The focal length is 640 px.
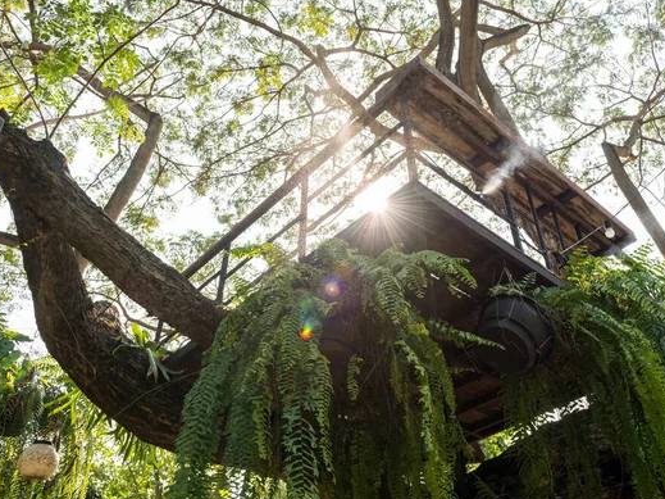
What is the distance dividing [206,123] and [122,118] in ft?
9.66

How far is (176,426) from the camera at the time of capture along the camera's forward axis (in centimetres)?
314

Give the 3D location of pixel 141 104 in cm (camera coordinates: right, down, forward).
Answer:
(-208, -158, 705)

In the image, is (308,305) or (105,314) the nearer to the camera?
(308,305)

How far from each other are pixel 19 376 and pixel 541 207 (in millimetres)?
3815

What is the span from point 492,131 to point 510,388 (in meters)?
2.16

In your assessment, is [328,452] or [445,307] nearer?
[328,452]

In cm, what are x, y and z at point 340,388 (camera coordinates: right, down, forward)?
(4, 65, 301)

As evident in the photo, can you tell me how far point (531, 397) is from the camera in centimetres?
272

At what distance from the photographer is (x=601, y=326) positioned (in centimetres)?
266

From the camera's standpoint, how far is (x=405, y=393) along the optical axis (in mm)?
2394

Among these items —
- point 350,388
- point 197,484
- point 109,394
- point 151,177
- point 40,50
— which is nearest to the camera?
point 197,484

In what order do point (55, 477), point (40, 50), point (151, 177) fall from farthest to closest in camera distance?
point (151, 177) → point (40, 50) → point (55, 477)

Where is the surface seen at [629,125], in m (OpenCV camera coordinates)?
(4.04, -1.69, 8.60)

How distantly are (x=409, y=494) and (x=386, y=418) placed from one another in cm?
33

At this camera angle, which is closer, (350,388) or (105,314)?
(350,388)

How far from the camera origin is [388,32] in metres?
8.55

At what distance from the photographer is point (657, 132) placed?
27.5 feet

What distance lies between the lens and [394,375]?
237 cm

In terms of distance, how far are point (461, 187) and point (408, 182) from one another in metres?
0.84

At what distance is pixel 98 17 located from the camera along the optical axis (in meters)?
4.57

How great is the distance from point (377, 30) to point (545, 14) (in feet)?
7.32

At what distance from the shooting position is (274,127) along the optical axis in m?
8.66
